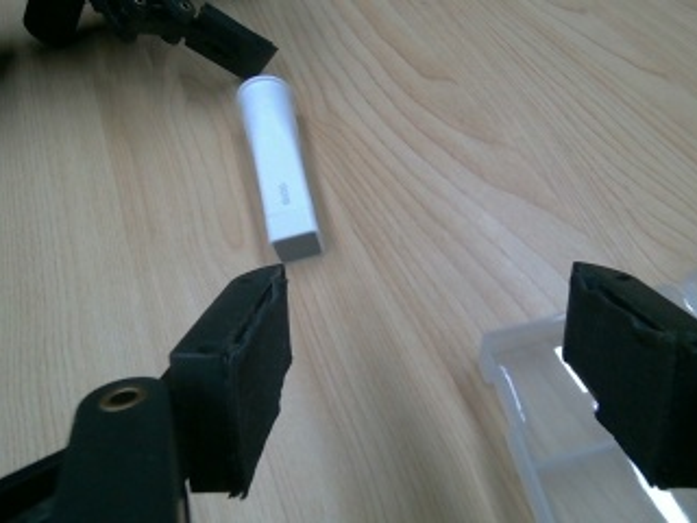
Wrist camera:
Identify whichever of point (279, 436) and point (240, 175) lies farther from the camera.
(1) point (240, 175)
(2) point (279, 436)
1
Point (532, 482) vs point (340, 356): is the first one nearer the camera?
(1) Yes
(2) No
1
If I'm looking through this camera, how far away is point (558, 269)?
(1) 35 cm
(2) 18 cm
2
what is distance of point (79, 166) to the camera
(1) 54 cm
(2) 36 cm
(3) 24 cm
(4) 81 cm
3
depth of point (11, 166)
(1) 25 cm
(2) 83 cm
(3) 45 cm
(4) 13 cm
1
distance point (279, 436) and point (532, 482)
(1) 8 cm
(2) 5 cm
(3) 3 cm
1
